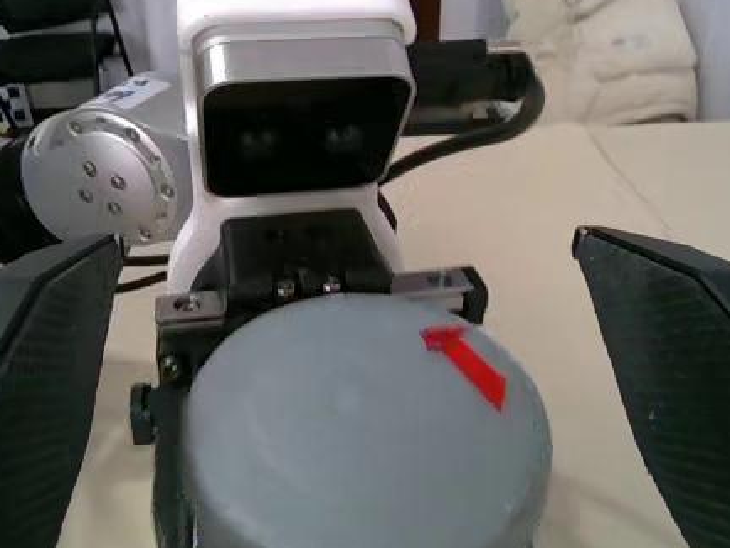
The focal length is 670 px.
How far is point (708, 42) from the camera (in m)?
0.928
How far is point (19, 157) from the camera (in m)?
0.260
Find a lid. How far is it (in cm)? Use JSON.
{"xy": [357, 473], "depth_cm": 7.4}
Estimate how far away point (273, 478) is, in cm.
7.3
